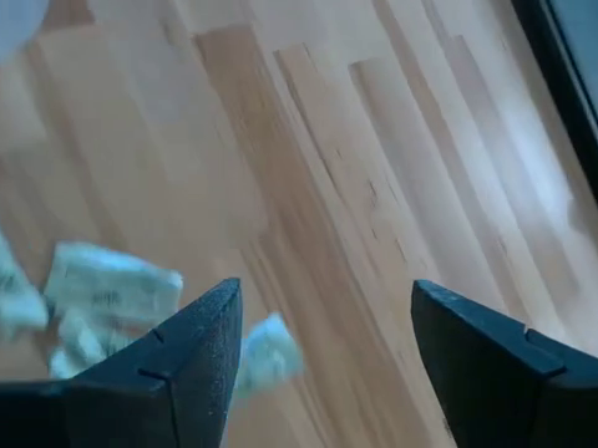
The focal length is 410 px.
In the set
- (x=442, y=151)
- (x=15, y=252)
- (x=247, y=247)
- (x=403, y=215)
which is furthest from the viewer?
(x=442, y=151)

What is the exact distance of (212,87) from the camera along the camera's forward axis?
0.229 metres

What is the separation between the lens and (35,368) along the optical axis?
179 mm

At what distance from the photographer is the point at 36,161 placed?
0.190m

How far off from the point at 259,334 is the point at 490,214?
0.637 ft

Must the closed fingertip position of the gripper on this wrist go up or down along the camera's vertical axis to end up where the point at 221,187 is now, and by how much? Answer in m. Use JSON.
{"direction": "up", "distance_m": 0.039}

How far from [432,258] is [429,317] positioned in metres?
0.191

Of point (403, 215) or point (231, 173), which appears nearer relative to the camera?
point (231, 173)

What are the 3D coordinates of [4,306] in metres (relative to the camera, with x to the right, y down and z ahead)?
(-0.124, 0.035, 0.167)

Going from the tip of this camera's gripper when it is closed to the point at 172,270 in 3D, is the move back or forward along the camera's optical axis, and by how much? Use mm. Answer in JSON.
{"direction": "forward", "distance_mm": 99}

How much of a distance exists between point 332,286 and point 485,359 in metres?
0.171

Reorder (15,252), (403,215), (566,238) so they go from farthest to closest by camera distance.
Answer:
(566,238)
(403,215)
(15,252)

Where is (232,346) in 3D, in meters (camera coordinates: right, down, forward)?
(-0.015, 0.028, 0.093)

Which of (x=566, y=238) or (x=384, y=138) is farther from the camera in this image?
(x=566, y=238)

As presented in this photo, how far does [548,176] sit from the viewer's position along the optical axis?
0.333 m

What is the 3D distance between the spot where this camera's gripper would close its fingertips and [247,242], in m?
0.123

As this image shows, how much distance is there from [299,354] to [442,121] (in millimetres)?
193

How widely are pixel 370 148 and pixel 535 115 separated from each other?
16.9cm

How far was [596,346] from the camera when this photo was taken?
1.084 feet

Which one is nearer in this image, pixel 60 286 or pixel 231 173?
pixel 60 286

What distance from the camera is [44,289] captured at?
7.25 inches

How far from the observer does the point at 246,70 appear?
0.782ft

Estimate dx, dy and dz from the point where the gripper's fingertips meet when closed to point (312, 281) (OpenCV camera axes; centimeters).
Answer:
(-0.2, 1.5, 12.9)

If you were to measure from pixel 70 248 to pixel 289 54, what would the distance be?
0.549 ft

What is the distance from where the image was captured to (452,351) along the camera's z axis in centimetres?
8.4

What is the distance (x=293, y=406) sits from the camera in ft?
0.735

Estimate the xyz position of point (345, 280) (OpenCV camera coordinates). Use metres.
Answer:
(0.028, 0.034, 0.247)
